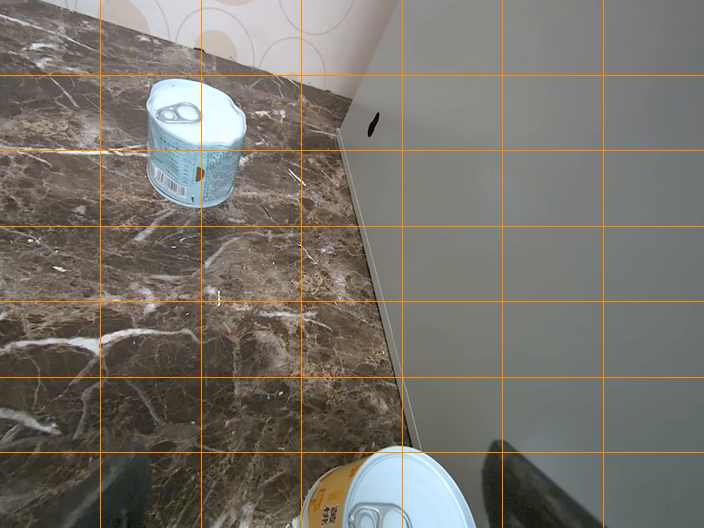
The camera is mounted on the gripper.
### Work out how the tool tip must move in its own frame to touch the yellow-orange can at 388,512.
In the tool frame, the yellow-orange can at 388,512 is offset from the fingertips by 3.7 centimetres to the right, 8.2 centimetres down and 3.5 centimetres forward.

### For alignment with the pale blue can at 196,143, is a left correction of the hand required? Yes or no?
yes

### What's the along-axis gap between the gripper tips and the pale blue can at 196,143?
The forward distance from the fingertips along the gripper's pointing direction to the pale blue can at 196,143 is 19.9 centimetres.

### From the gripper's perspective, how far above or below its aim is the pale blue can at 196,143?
The gripper's vertical error to the pale blue can at 196,143, expressed in its own frame, is 5.6 centimetres up.

